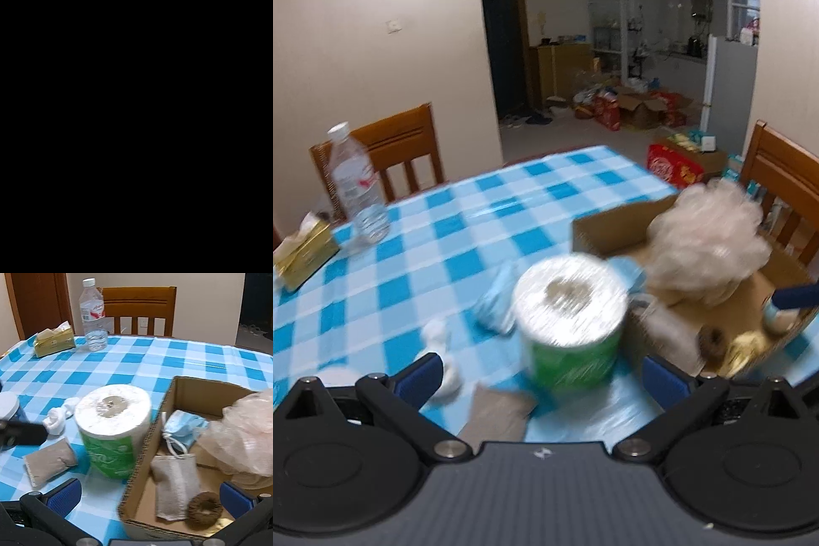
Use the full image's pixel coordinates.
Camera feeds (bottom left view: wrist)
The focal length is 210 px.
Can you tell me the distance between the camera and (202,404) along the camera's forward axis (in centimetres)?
37.3

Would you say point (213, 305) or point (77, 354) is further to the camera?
point (213, 305)

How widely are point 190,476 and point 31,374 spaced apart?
1.736 feet

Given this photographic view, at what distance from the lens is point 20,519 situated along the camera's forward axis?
0.254 ft

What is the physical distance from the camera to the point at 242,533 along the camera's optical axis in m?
0.055

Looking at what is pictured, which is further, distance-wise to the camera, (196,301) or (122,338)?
(196,301)

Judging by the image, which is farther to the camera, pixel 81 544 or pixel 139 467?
pixel 139 467

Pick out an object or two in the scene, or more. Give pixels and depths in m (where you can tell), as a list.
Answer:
- cardboard box (181, 386): 0.366 m
- water bottle (94, 315)
- white-lidded jar (0, 407): 0.351 m
- white sock (58, 418): 0.369 m
- brown hair ring (203, 510)
- pink mesh pouf (265, 430)

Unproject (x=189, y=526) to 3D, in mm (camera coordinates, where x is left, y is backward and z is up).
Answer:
(-64, -230, -144)

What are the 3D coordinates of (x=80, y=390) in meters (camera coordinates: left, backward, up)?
(0.129, -0.487, 0.045)

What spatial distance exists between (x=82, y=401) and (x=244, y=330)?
134.26 inches

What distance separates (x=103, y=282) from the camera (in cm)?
195.2

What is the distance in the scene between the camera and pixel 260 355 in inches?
23.63

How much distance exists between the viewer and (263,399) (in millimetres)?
237

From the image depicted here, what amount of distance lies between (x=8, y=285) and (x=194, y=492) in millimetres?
1818

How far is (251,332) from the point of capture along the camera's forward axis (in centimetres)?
286.7

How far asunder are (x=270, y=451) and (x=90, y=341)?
577 millimetres

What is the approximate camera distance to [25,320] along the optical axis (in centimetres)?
211.9
